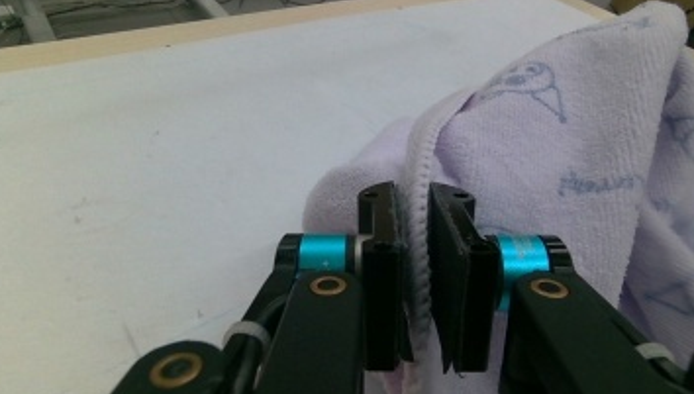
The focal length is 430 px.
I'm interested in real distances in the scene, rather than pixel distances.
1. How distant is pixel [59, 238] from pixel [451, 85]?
238 mm.
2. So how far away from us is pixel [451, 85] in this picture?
290 mm.
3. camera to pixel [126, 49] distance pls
284 mm.
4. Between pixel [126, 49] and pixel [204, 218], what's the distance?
165 mm.
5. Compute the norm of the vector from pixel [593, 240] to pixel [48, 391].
162 mm.
